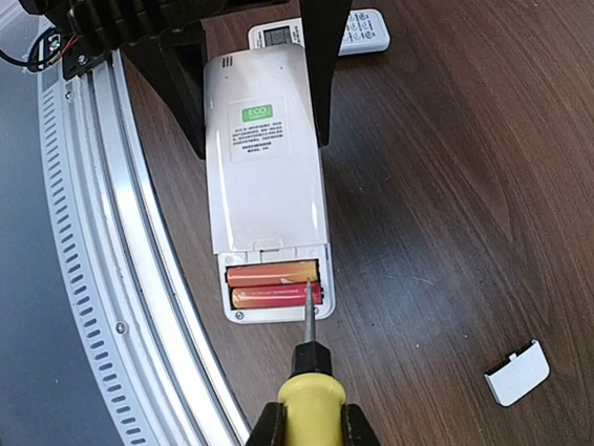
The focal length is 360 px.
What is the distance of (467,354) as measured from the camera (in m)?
0.255

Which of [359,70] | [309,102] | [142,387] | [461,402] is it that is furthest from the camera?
[359,70]

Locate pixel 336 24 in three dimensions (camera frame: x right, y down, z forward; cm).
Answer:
(1.5, -7.6, 12.2)

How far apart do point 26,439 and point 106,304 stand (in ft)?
0.719

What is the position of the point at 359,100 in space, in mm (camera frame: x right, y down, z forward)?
(56, -111, 306)

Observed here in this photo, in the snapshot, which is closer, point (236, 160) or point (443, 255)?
point (236, 160)

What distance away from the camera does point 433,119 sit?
296 mm

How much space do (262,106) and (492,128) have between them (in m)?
0.236

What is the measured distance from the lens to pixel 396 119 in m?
0.299

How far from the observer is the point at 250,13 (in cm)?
34.0

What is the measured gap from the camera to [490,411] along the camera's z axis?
0.793ft

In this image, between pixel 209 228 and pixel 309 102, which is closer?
pixel 309 102

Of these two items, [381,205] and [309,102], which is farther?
[381,205]

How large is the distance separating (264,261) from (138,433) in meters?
0.244

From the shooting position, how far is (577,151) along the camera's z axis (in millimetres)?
274

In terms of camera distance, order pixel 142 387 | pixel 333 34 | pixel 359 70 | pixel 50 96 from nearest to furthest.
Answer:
1. pixel 333 34
2. pixel 142 387
3. pixel 359 70
4. pixel 50 96

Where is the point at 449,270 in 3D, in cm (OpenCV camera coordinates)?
(12.4, 3.8, 27.0)

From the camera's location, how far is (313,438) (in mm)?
70

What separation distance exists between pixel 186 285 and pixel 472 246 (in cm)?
24.4

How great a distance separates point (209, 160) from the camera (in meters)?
0.167

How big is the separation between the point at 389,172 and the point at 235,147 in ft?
0.544

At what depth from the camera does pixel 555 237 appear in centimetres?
26.3

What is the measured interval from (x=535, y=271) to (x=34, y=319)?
495mm
